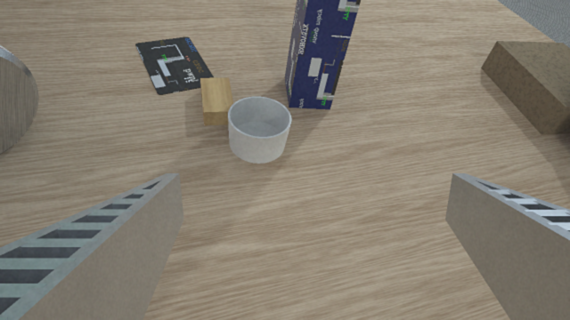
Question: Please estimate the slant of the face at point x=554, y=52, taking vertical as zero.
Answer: Roughly 90 deg

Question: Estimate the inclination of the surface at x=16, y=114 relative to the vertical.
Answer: Roughly 0 deg

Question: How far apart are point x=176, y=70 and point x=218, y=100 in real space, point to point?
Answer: Roughly 0.072 m

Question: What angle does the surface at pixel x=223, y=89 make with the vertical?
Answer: Roughly 90 deg

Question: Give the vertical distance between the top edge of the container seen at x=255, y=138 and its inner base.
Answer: Roughly 0.024 m

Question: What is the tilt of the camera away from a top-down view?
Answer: Roughly 44 deg

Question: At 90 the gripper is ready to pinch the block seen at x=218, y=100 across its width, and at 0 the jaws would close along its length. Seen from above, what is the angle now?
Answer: Roughly 78 deg

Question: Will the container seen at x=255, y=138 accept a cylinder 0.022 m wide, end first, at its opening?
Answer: Yep

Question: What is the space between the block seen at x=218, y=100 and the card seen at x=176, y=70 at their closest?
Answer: Roughly 0.005 m

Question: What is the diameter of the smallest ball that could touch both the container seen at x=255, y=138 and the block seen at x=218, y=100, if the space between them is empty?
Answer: Roughly 0.005 m

